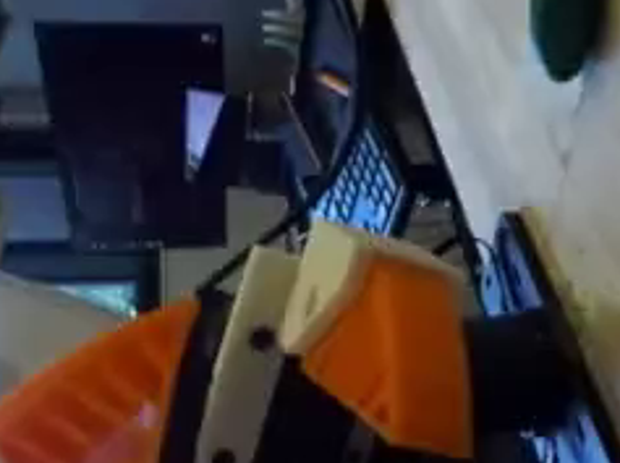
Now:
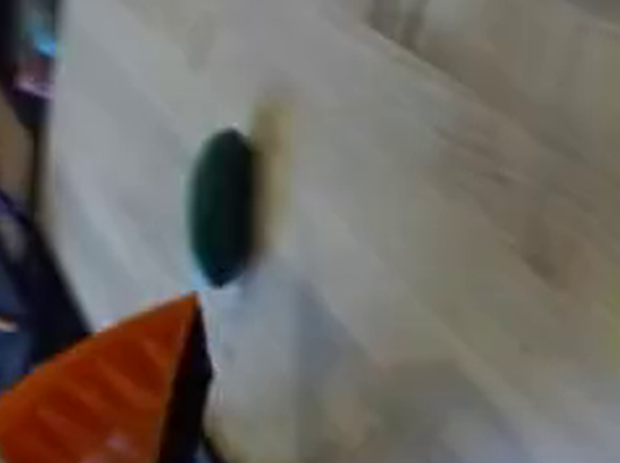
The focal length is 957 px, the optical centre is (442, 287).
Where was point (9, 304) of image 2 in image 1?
[345, 66]
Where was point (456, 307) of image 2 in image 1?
out of view
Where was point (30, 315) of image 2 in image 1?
[364, 82]
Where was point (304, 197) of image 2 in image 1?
out of view
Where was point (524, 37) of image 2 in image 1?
out of view
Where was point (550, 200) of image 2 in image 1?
out of view
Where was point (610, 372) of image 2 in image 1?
out of view
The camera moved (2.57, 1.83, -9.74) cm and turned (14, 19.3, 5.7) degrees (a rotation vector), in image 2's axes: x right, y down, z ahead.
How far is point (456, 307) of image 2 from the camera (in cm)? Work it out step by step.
Match in image 1: out of view, so can't triangulate
Depth ≈ 39.5 cm
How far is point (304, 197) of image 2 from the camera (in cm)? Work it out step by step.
Match in image 1: out of view, so can't triangulate
Depth ≈ 50.3 cm
